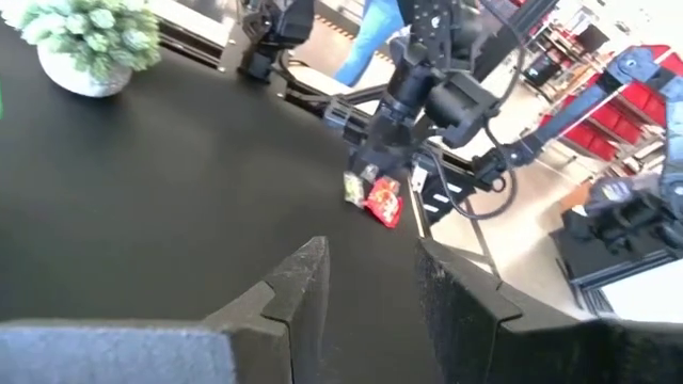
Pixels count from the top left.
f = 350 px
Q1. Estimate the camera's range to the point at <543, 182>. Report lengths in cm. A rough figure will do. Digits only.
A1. 388

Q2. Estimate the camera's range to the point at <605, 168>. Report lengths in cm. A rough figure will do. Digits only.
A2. 452

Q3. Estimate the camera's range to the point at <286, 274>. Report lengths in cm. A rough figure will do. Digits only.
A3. 8

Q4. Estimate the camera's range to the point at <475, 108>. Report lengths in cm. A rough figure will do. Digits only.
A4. 39

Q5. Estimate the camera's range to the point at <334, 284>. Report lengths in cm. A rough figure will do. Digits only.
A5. 46

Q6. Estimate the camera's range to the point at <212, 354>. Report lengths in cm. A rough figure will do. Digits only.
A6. 3

